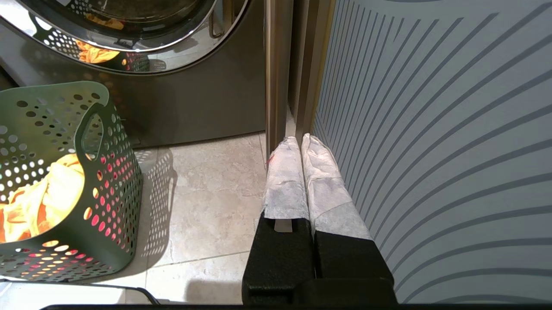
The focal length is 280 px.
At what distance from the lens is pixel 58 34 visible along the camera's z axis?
58.1 centimetres

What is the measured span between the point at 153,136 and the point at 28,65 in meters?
0.330

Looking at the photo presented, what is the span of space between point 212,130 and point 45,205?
1.491 ft

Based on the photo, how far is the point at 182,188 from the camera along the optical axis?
83.0 cm

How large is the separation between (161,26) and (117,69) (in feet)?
0.493

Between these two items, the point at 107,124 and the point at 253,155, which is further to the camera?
the point at 253,155

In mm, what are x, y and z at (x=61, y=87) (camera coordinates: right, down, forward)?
(-496, -160, 636)

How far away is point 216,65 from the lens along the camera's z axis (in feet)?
2.322

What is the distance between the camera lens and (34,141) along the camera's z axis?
0.702 m

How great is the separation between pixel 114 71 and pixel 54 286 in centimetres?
52.8

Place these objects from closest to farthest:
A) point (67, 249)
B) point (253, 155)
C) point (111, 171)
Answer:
1. point (67, 249)
2. point (111, 171)
3. point (253, 155)

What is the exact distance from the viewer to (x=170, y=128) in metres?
0.847

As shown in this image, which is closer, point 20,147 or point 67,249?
point 67,249

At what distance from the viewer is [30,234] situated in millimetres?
587

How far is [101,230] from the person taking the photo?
541 millimetres

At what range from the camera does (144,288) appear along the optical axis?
65.8cm

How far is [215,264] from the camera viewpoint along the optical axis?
0.697m

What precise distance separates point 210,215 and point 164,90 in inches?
14.21

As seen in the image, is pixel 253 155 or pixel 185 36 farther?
pixel 253 155

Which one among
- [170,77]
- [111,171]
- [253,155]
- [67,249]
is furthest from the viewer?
[253,155]

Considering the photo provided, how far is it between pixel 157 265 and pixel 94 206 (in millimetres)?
258

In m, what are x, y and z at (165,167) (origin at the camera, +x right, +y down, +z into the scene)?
(-0.347, 0.033, 0.874)

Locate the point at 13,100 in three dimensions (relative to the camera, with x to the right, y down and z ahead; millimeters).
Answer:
(-596, -128, 627)
